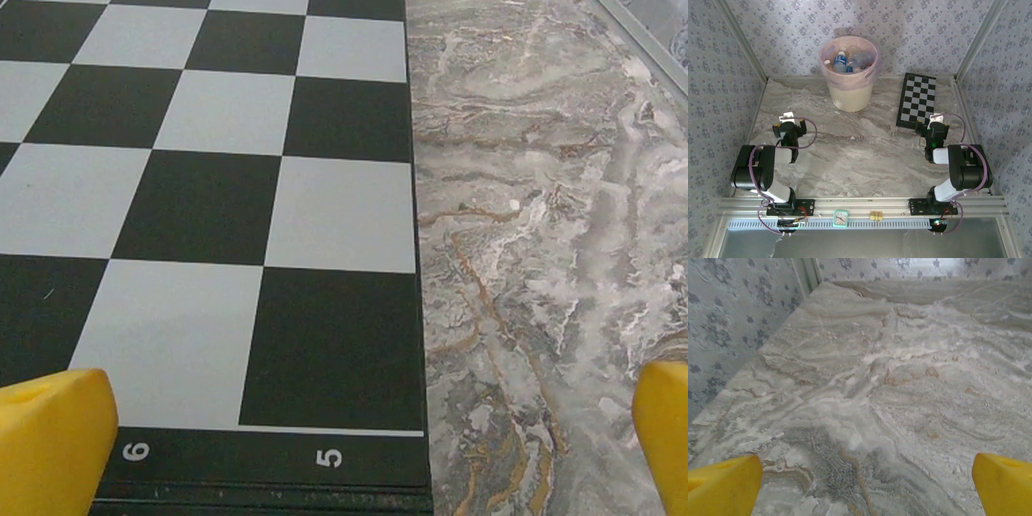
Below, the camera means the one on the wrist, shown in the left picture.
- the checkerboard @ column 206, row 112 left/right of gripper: left
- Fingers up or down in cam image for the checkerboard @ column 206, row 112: up
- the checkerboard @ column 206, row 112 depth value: 172 mm
